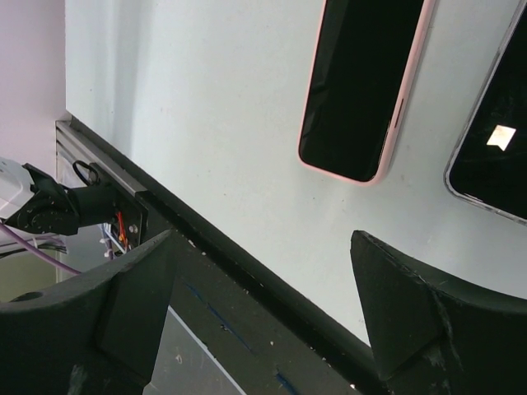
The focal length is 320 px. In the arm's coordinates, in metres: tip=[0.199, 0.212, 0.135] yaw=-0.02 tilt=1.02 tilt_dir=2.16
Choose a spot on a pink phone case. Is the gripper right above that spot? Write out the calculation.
Pink phone case: at (407, 76)
Going straight down, the gripper lands at: (376, 208)
Gap right in the picture ≈ 0.023 m
Gap up in the picture ≈ 0.086 m
Picture right, in the arm's axes = (cos(yaw), sin(yaw)) = (cos(-0.02), sin(-0.02)) = (1.000, -0.020)
Picture up, in the arm's axes = (-sin(yaw), cos(yaw)) = (0.020, 1.000)
Move = gap right × picture right + gap up × picture up = 0.023 × (1.000, -0.020) + 0.086 × (0.020, 1.000) = (0.025, 0.086) m
New position = tip + move = (0.199, 0.212) + (0.025, 0.086) = (0.224, 0.298) m
Length of the move = √(0.025² + 0.086²) = 0.090 m
Lined up (within 0.02 m)? 0.090 ≥ 0.02, so no
